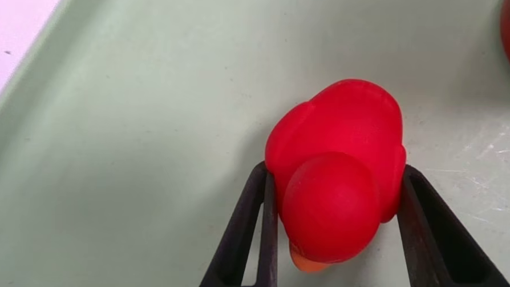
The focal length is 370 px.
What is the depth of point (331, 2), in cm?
13.4
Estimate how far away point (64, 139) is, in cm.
13.7
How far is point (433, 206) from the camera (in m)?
0.113
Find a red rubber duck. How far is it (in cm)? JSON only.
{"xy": [336, 151], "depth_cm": 11.6}
